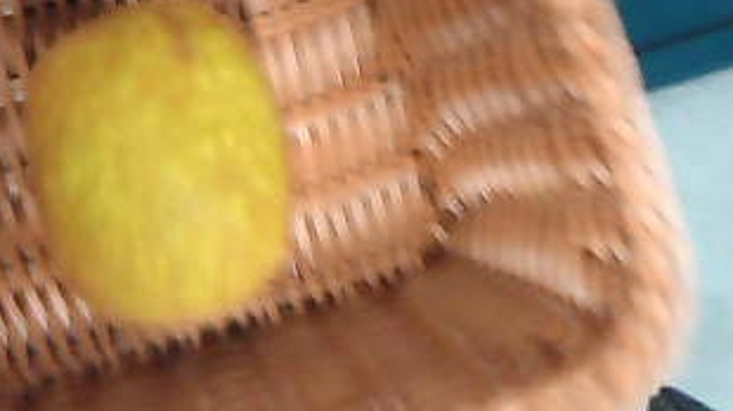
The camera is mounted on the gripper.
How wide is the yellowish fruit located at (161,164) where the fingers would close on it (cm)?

approximately 5 cm

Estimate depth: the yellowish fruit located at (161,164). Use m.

approximately 0.22 m

